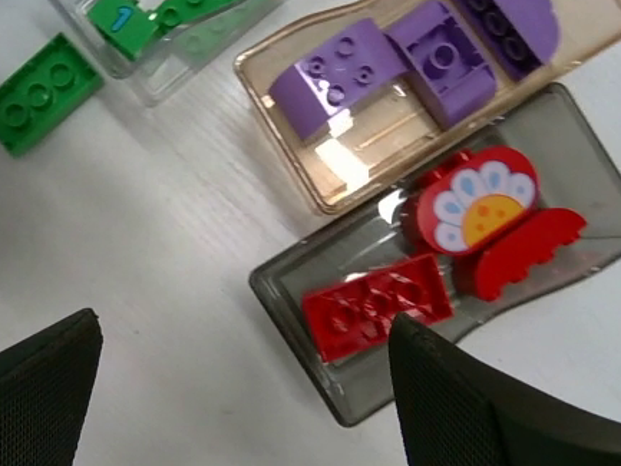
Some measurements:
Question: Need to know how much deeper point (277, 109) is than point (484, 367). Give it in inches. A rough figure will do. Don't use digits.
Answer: Seven inches

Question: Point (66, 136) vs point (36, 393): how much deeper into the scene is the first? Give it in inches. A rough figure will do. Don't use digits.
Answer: Eight inches

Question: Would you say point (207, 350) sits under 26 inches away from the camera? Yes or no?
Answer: Yes

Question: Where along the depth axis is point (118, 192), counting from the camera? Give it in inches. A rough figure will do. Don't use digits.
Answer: Twelve inches

